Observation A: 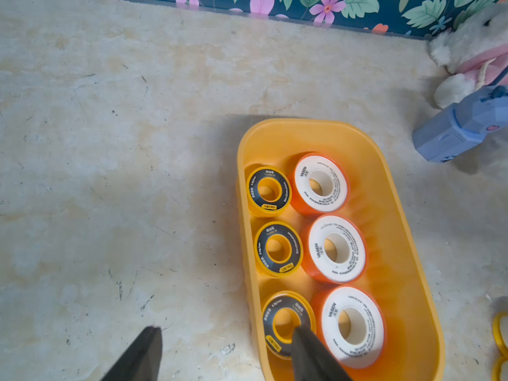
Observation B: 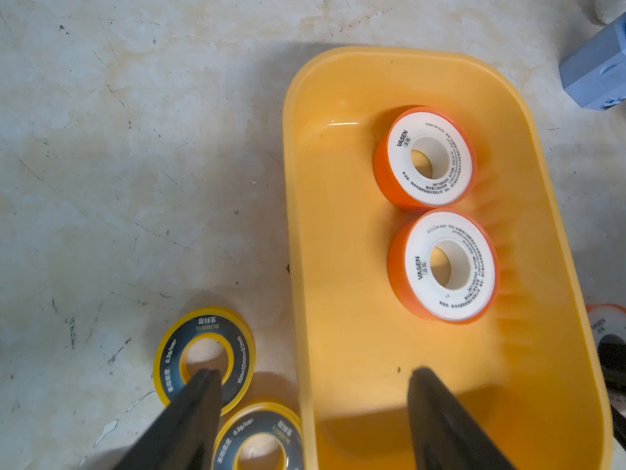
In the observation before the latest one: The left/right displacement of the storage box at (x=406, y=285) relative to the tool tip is 16.3 centimetres to the right.
